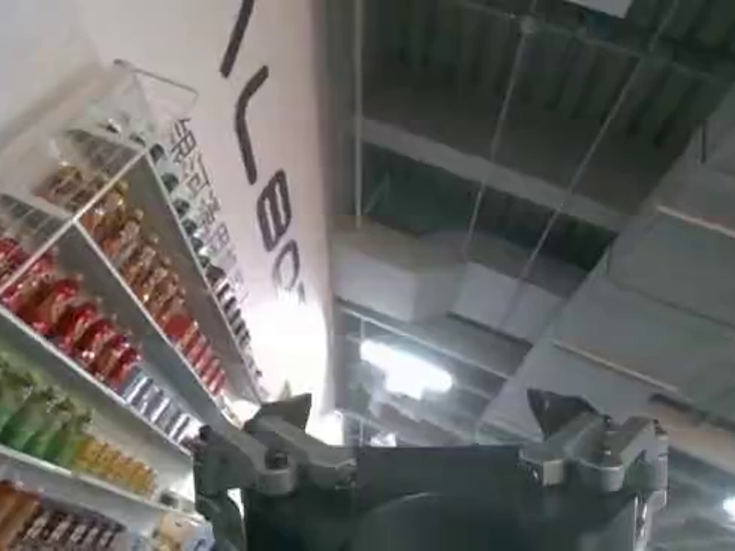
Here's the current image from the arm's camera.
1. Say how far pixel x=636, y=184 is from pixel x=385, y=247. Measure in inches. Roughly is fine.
97 in
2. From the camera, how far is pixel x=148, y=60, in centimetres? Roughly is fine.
203 cm
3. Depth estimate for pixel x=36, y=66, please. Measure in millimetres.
1589 mm
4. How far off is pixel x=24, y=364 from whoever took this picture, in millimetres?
1754 mm
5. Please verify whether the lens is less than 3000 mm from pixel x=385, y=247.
no
